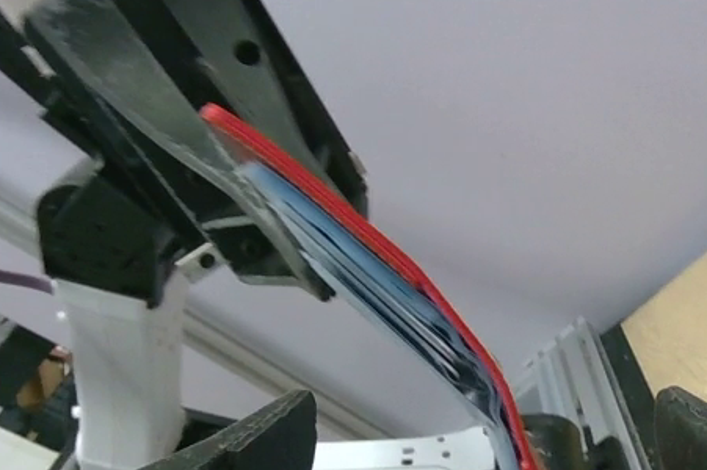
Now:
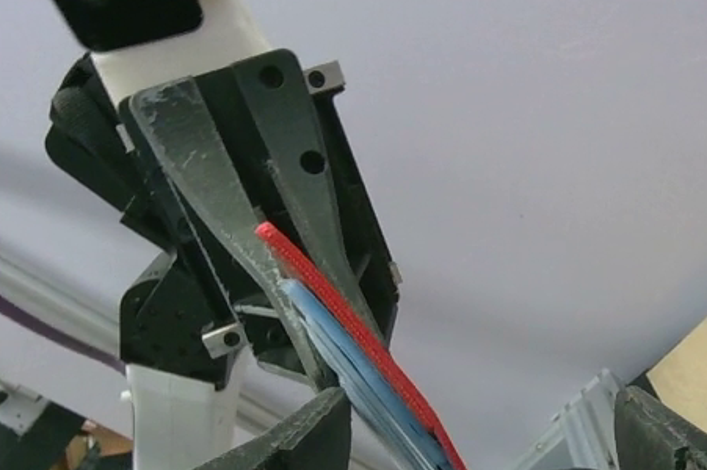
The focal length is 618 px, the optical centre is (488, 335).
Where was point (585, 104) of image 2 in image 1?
[575, 40]
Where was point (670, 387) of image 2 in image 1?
[642, 338]
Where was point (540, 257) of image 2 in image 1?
[520, 200]
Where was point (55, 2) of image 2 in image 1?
out of view
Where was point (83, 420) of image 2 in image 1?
[53, 346]
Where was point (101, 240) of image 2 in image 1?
[62, 158]
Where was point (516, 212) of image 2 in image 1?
[498, 151]
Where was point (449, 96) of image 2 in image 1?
[432, 23]
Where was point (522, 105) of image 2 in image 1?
[509, 37]
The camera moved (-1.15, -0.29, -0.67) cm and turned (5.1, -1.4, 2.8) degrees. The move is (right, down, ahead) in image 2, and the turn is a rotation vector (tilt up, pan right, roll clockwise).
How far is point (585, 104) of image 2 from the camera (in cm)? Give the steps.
In image 1: (575, 40)
Lens distortion: small
Corrected for the turn = (575, 40) rotated by (-5.1, 1.4, -2.8) degrees = (574, 100)
Shift in x = 574 - 585 = -11 px
Pixels from centre = 574 - 488 = 86 px
Depth = (focal length · move right - pixels from centre · move ahead) / shift = (618 · (-1.15) - 86 · (-0.67)) / (-11) = (-710.7 - (-57.62)) / (-11) = -653.08 / (-11) = 59.4 cm
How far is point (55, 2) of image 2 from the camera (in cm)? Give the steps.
In image 1: out of view, so can't triangulate
Depth ≈ 19.3 cm
